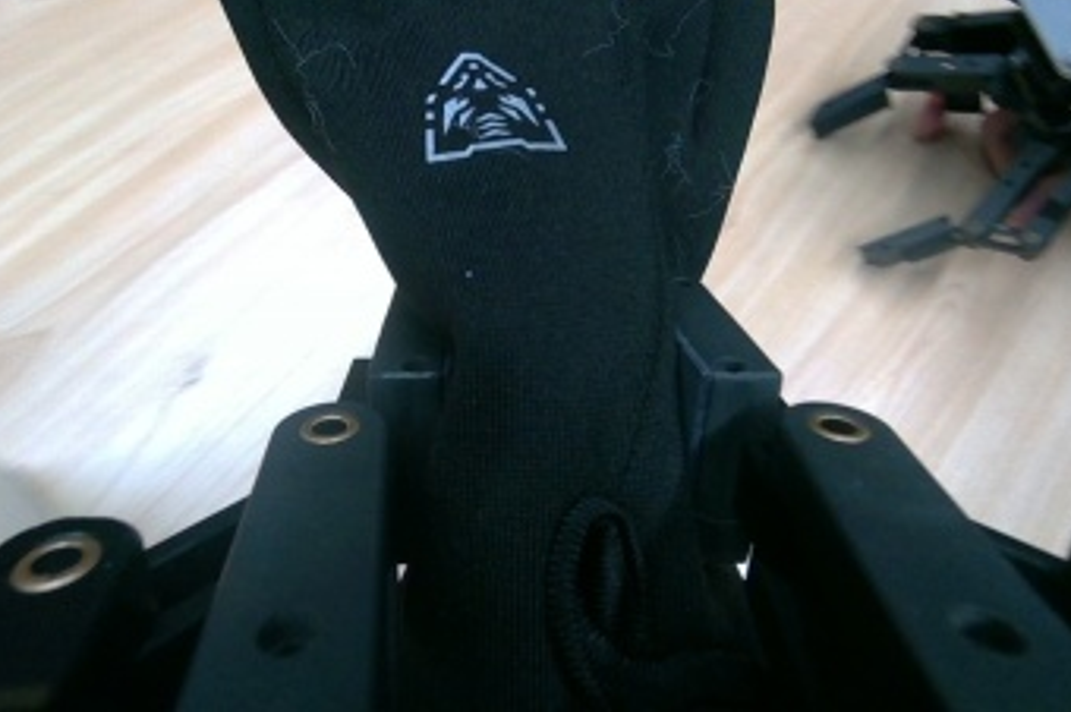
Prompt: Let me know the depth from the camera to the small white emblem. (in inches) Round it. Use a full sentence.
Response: The distance from the camera to the small white emblem is 4 in.

